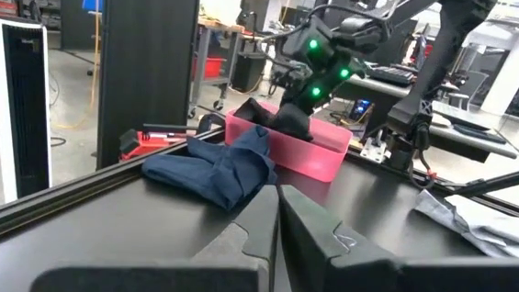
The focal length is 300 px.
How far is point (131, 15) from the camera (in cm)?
153.1
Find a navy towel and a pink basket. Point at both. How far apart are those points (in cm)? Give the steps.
Navy towel: pixel (225, 173), depth ≈ 43.2 cm
Pink basket: pixel (313, 157), depth ≈ 56.7 cm
Offset in the image plane ≈ 15.7 cm
Depth offset = 56.7 - 43.2 = 13.5 cm
Total distance = √(offset in the image plane² + depth offset²) = √(15.7² + 13.5²) = 20.7 cm
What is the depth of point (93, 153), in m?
2.132
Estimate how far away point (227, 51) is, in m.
3.618
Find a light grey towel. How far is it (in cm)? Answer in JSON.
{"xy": [504, 235], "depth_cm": 47.0}
